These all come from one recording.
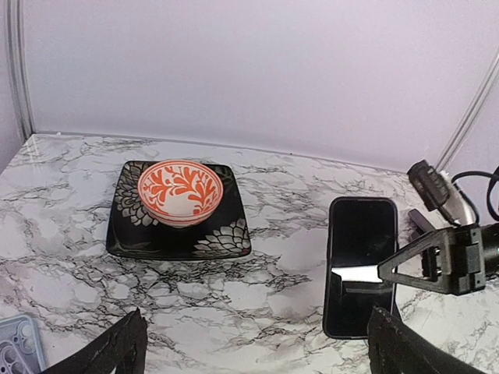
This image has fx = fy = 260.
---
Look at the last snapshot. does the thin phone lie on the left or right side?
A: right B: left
A

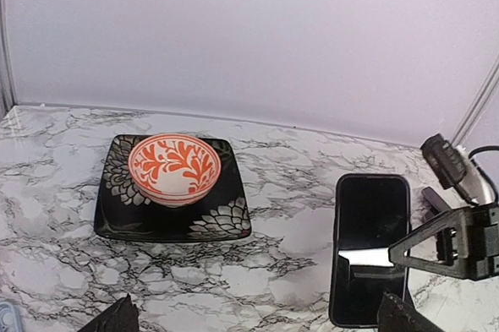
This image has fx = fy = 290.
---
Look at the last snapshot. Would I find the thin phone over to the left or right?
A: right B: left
A

